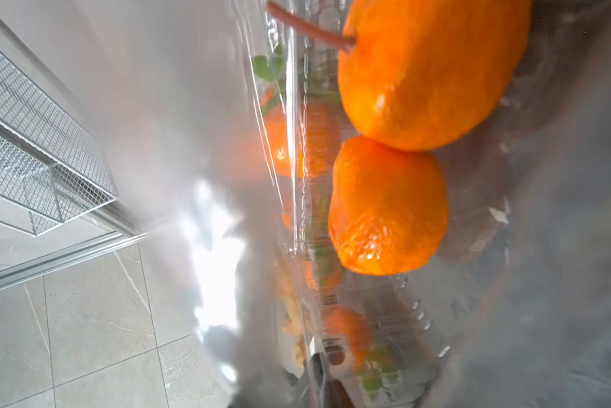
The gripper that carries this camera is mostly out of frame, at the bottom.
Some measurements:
left or right for the orange seen at (439, 19)
A) right
B) left

A) right

Vertical misalignment, gripper frame, to the orange seen at (439, 19): how much and which way?
A) up 9.7 centimetres
B) down 9.7 centimetres

A) up 9.7 centimetres

In the direction the gripper is pointing, how far off is the orange seen at (439, 19)?

2.2 centimetres

